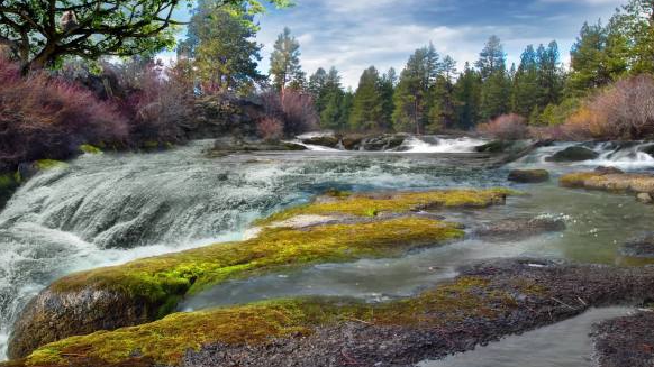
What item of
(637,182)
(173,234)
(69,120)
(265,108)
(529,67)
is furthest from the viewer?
(529,67)

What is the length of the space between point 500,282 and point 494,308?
80 centimetres

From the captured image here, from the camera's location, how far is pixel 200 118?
1800 inches

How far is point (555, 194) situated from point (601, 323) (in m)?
9.22

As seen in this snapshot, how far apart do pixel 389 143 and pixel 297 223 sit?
3365 centimetres

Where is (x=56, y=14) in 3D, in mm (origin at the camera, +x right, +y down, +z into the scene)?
(-9015, -5657, 15667)

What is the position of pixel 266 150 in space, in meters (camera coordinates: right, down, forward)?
(-3.77, -2.04, 29.95)

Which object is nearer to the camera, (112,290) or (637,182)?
(112,290)

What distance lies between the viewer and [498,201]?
1100cm

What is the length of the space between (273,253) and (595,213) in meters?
6.89

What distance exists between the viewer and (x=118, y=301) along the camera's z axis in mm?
4901

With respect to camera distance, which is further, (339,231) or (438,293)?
(339,231)

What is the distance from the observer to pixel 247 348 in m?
3.49

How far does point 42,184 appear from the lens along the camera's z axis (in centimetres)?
1508

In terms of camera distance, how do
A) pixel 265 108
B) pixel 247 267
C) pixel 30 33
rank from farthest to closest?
1. pixel 265 108
2. pixel 30 33
3. pixel 247 267

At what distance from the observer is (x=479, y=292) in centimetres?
468

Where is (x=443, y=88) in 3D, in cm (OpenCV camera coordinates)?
(1897, -1564, 7941)

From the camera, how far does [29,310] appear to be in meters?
5.09

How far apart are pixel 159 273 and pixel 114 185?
8620 mm

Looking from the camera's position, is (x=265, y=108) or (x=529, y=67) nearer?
(x=265, y=108)

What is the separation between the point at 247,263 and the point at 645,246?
5.51m

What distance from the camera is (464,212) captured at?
9633 mm

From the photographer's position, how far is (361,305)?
14.3 ft
